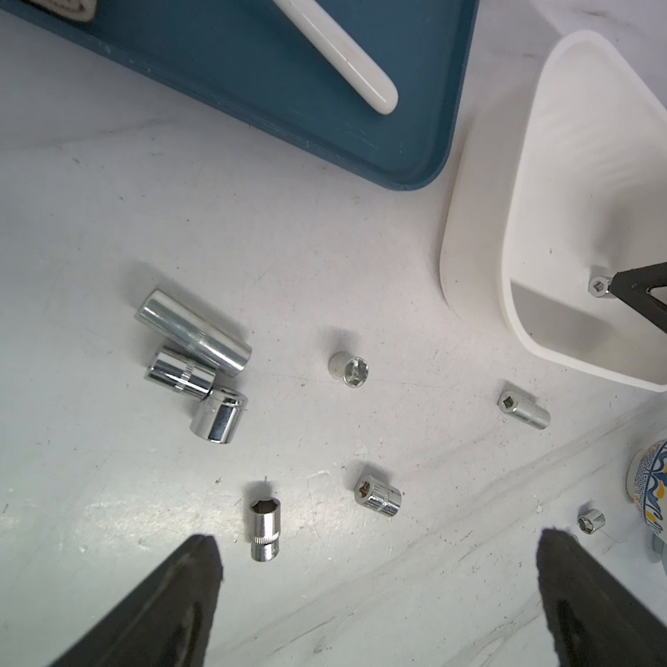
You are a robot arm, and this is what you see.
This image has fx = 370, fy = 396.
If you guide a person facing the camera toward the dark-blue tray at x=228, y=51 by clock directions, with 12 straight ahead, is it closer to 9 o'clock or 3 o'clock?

3 o'clock.

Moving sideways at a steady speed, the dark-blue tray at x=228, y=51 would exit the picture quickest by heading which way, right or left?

Left.

